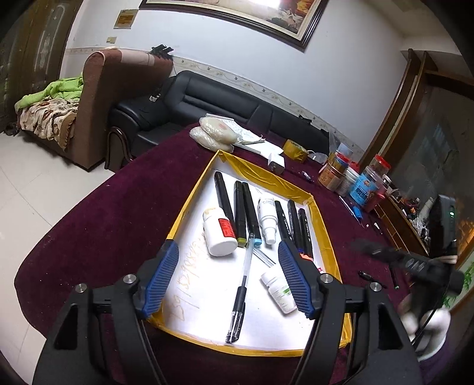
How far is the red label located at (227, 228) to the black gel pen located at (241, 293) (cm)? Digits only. 7.4
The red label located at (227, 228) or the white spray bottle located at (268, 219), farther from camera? white spray bottle
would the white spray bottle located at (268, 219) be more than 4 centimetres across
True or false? false
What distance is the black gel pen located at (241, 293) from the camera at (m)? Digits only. 0.173
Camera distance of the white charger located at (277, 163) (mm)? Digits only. 475
